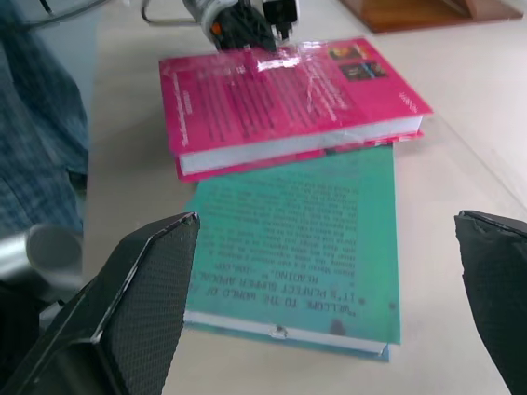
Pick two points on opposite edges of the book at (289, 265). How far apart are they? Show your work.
True size: about 14.6 cm
Edges: (286, 165), (293, 343)
Size in pixels = sqrt((293 - 286)^2 + (343 - 165)^2) = 178 px
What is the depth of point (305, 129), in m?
0.321
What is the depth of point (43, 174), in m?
0.845
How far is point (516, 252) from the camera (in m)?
0.073
